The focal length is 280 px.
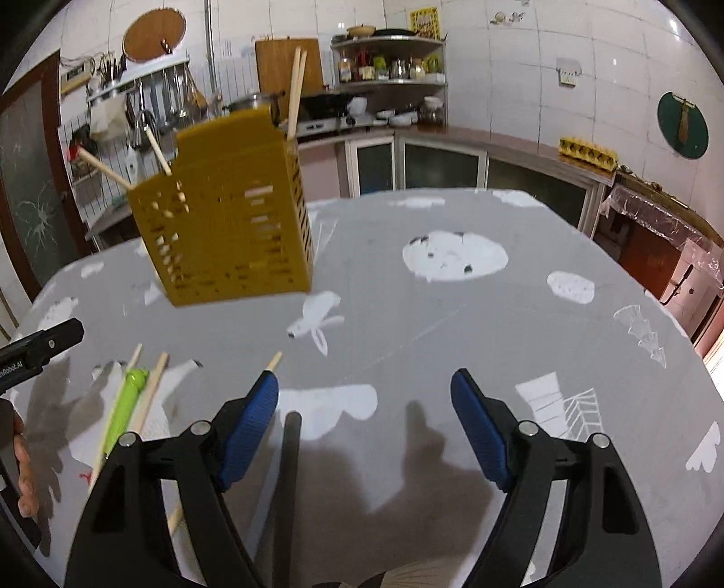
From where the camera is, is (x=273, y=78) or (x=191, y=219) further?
(x=273, y=78)

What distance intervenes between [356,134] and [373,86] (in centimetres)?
71.3

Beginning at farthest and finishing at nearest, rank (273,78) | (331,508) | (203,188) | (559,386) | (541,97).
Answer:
(273,78), (541,97), (203,188), (559,386), (331,508)

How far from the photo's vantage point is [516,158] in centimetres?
89.7

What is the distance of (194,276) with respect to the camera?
0.735ft

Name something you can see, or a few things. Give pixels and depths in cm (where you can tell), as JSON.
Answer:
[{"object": "dark grey stick", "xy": [289, 457], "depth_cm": 13.1}, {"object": "green utensil", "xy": [121, 407]}]

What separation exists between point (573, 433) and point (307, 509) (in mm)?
157

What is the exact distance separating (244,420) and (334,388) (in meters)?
0.092

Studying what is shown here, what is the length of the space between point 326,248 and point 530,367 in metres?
0.227

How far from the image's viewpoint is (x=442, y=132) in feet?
3.919

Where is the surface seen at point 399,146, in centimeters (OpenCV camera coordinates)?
(19.4, -80.9, 134.0)

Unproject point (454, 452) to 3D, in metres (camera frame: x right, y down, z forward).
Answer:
(0.049, 0.083, 0.127)

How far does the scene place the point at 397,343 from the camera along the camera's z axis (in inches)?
7.51

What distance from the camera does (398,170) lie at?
4.686ft

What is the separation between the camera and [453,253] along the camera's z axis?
0.897 feet

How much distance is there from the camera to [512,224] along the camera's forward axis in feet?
1.072

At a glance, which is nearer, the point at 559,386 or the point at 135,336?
the point at 559,386

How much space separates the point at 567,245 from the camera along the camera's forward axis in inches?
11.14
